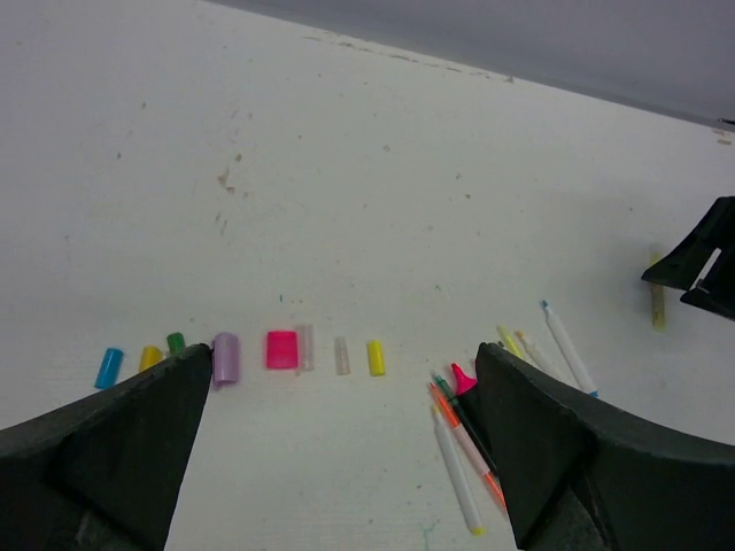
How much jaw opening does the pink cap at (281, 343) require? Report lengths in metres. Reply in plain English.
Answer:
The width of the pink cap at (281, 343) is 0.026 m.
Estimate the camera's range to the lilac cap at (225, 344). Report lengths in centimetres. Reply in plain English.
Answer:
The lilac cap at (225, 344) sits 35.8 cm from the camera.
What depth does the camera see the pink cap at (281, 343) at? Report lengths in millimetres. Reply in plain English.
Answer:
Looking through the camera, the pink cap at (281, 343) is about 380 mm away.
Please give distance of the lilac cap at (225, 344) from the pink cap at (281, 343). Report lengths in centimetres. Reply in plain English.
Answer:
The direct distance between the lilac cap at (225, 344) and the pink cap at (281, 343) works out to 4.6 cm.
